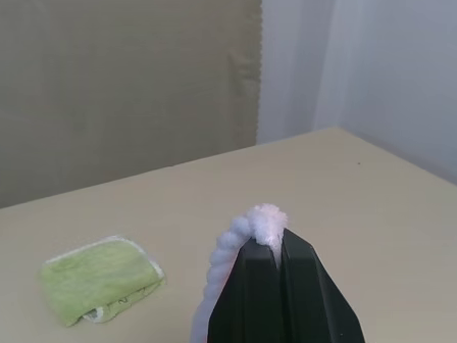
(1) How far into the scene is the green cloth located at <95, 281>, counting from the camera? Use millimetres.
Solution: Approximately 612 millimetres.
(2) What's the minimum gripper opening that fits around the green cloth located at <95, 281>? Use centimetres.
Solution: Approximately 16.3 centimetres.
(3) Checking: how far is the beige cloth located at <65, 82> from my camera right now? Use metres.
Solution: Approximately 1.218 metres.
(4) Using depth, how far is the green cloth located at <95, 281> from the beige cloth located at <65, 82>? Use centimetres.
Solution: Approximately 85.3 centimetres.
